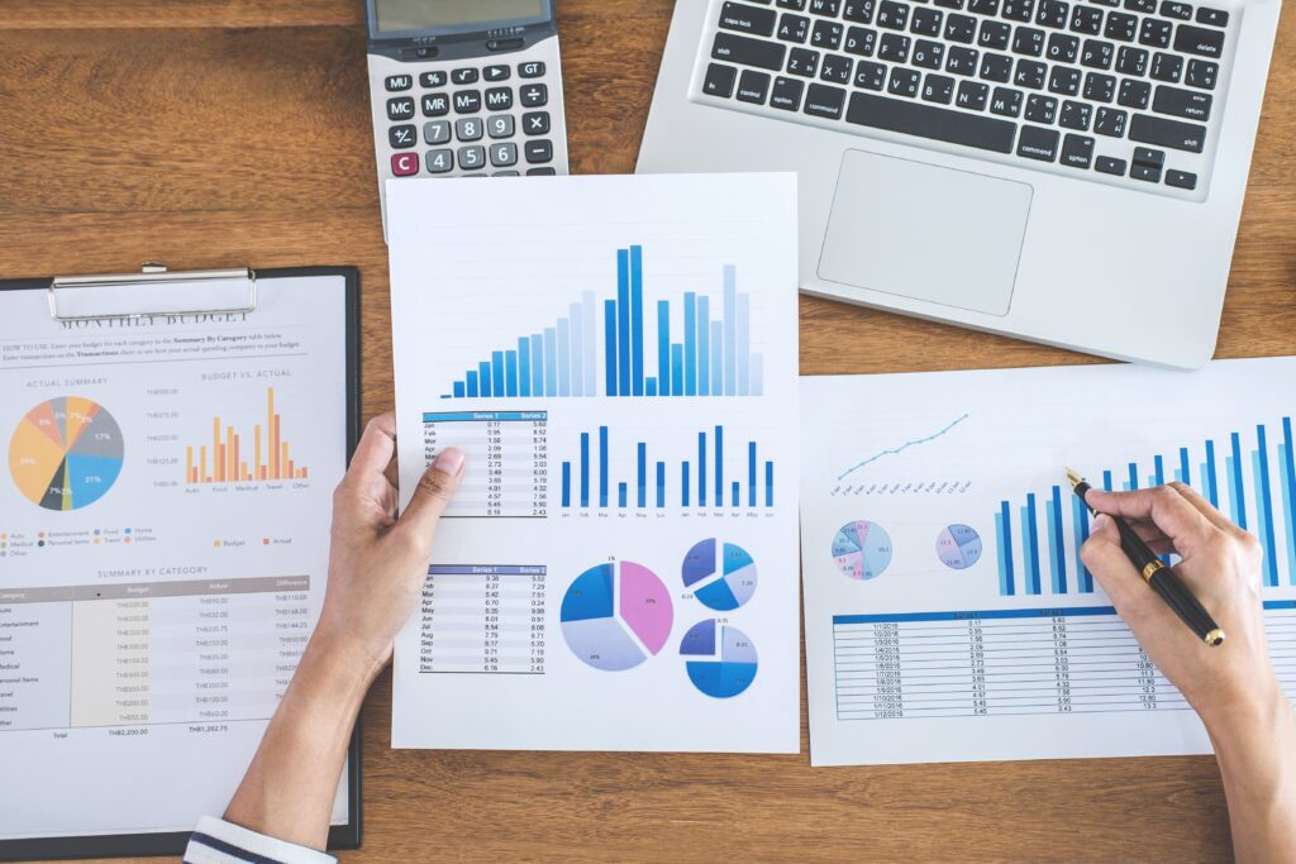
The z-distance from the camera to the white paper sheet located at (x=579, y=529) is 27 inches.
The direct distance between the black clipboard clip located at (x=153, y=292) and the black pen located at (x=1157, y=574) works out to 22 inches.
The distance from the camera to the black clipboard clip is 28 inches.
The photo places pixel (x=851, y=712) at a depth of 27 inches.
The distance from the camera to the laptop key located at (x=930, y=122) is 27 inches.
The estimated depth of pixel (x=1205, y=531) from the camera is 26 inches.
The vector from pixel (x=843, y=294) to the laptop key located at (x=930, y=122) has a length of 4 inches.
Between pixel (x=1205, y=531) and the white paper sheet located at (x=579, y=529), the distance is 13 inches.
